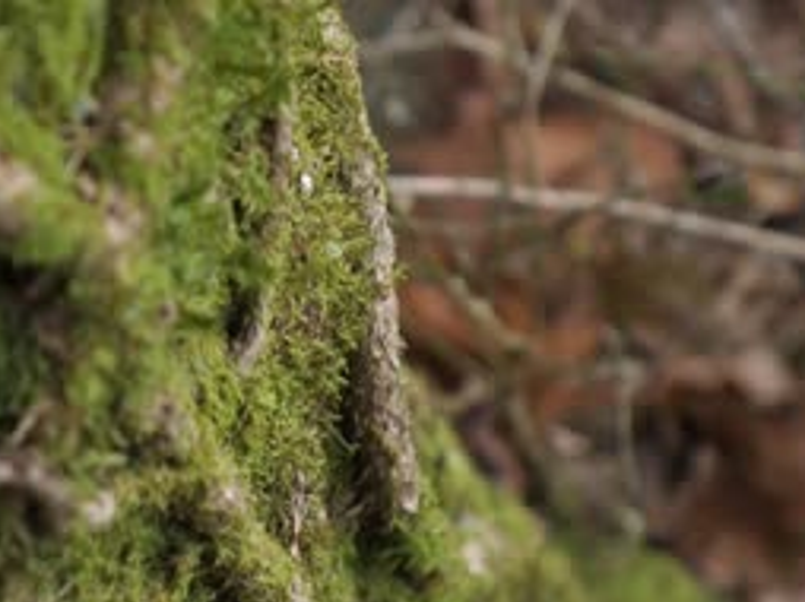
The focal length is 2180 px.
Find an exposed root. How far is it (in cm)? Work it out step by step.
Location: (385, 356)
Edges: (369, 150), (397, 511)
Size in pixels = √((397 - 369)² + (511 - 150)²) = 362 px
True size ≈ 7.3 cm
Depth = focal length · true size / size in pixels = 2180 · 7.3 / 362 = 44.0 cm
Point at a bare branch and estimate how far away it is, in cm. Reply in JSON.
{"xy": [622, 213], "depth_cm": 62.0}
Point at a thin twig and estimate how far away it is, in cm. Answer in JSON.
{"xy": [616, 99], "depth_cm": 67.4}
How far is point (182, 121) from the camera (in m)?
0.38
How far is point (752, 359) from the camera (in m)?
0.75
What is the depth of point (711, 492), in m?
0.75
